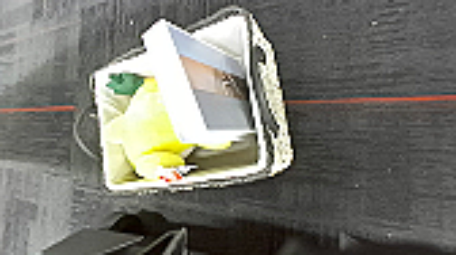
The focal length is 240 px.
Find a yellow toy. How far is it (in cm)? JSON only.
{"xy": [139, 128], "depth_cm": 43.9}
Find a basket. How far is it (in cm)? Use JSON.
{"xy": [229, 25], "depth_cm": 42.7}
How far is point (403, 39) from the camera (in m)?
0.432
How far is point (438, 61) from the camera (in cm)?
40.7
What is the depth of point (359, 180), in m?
0.448
